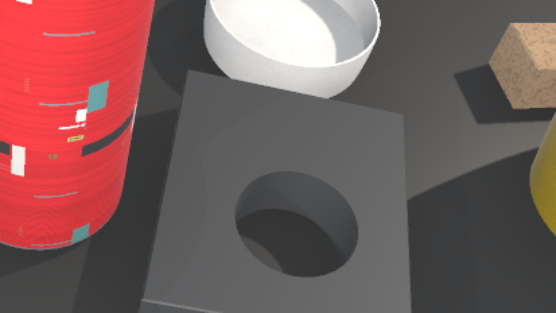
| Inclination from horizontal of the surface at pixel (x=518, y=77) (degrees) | 90 |
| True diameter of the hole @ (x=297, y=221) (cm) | 4 |
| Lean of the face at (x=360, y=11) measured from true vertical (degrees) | 4 |
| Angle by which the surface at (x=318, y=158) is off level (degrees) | 0 |
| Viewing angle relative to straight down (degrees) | 41 |
